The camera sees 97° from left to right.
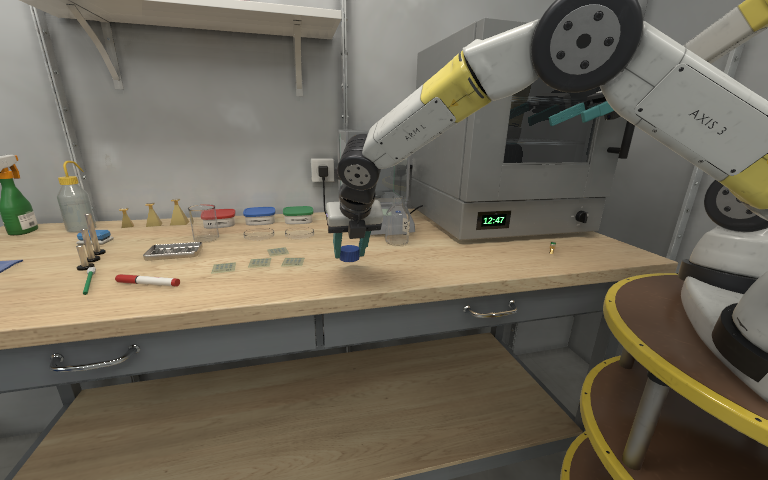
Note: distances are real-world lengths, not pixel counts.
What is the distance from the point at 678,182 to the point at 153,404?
2.168 m

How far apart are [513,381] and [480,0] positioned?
4.836ft

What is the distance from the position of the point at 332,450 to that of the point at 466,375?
0.607 m

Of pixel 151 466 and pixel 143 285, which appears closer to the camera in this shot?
pixel 143 285

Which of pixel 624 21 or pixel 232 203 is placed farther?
pixel 232 203

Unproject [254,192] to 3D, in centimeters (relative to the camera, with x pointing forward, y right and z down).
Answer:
(129.2, -49.1, -18.0)

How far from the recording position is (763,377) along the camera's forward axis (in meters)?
0.423

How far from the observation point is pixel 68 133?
1066 millimetres

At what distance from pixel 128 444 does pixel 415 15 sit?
1.726 m

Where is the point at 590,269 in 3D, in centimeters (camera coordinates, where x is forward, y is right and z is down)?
(85.3, 51.7, 7.4)

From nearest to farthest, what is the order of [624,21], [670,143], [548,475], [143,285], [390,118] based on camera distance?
[624,21] → [670,143] → [390,118] → [143,285] → [548,475]

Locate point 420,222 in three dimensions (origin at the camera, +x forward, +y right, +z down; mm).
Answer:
(1228, 132, -63)

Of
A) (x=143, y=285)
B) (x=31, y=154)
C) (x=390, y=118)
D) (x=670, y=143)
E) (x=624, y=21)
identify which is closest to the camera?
(x=624, y=21)

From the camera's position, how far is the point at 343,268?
0.827m

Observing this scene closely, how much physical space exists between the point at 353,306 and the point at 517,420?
865 mm

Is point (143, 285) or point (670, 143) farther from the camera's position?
point (143, 285)

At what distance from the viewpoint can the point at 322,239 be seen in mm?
1028

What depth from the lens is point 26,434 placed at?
1.371 meters

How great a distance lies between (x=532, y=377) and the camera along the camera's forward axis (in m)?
1.415

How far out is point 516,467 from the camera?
4.208 feet

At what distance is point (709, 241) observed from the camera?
0.646 meters

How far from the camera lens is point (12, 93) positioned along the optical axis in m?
1.030

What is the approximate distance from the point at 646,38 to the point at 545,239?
0.796m
